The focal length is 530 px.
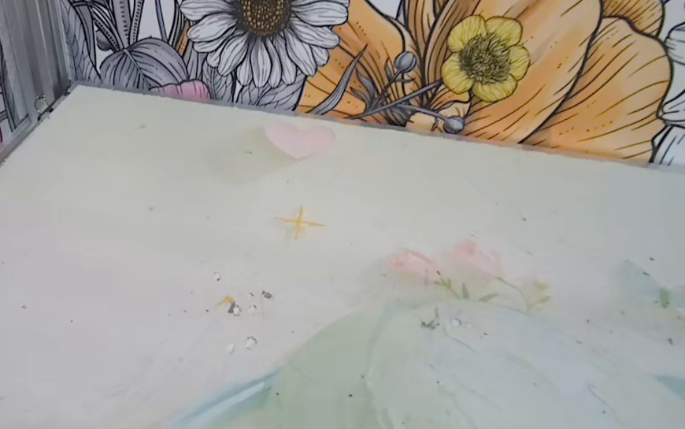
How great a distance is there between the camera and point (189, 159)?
14.02 inches

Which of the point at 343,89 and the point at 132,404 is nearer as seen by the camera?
the point at 132,404

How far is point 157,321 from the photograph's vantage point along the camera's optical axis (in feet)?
0.797

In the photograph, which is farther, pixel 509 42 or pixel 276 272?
pixel 509 42

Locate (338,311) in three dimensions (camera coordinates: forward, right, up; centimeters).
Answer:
(27.1, -0.4, -4.6)

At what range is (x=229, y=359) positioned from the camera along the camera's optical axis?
23.4 centimetres

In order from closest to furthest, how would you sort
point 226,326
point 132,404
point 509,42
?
1. point 132,404
2. point 226,326
3. point 509,42

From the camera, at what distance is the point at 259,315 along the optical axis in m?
0.259

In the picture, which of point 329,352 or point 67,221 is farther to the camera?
point 67,221

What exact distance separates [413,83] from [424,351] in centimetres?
24.7

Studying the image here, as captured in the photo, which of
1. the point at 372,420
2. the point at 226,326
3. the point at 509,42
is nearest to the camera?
the point at 372,420

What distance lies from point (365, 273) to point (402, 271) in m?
0.020

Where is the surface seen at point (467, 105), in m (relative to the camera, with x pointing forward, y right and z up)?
(0.461, 0.090, 0.076)

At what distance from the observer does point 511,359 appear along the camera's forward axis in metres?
0.268

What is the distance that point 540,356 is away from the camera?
273 mm

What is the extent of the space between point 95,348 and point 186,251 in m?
0.078

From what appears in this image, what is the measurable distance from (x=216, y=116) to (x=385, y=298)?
20.4cm

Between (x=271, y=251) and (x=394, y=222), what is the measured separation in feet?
0.266

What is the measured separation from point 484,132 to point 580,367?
236mm

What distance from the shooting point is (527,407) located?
0.813ft

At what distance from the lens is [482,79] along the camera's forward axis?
0.449 metres

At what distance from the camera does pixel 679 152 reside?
18.59 inches

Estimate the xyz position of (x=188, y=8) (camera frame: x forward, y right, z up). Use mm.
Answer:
(427, -125, 153)
